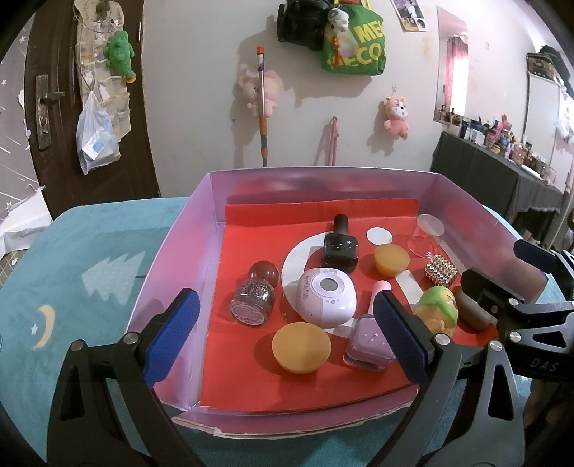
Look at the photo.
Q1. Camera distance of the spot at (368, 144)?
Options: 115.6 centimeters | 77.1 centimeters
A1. 115.6 centimeters

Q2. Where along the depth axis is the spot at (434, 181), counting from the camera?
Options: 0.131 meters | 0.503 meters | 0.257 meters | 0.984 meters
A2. 0.257 meters

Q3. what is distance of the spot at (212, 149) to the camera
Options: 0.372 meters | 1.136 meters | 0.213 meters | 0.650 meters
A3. 1.136 meters

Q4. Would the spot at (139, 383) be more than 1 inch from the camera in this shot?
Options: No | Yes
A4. Yes

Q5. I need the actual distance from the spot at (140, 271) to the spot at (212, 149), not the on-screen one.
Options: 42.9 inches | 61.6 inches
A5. 42.9 inches

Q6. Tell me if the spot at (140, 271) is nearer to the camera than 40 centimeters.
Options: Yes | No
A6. Yes

